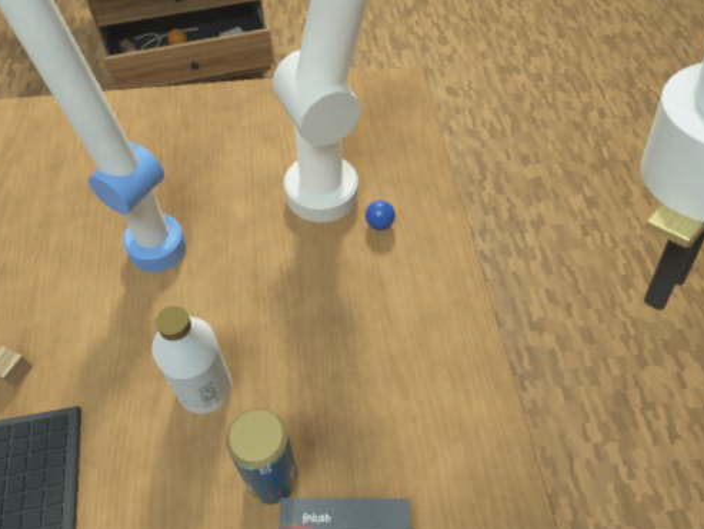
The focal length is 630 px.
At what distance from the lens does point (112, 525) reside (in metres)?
0.626

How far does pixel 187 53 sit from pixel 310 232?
1.462 metres

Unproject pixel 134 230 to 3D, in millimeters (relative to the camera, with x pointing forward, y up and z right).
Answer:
(748, 39, -255)

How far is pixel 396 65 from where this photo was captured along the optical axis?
2.426 m

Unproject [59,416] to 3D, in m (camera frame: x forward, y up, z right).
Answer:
(0.672, -0.161, -0.309)

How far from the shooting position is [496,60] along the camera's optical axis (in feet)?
8.015

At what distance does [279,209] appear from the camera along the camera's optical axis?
852 mm

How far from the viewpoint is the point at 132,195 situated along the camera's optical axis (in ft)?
2.231

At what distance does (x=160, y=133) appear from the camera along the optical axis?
3.060 ft

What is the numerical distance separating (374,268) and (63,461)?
1.335 feet

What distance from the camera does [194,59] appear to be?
2.082 m

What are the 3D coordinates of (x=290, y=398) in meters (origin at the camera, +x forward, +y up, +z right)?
(0.700, -0.149, -0.068)

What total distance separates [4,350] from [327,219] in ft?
1.325

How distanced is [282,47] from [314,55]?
6.379 ft

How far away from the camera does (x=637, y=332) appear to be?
1770 mm

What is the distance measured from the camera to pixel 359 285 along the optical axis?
78.4cm
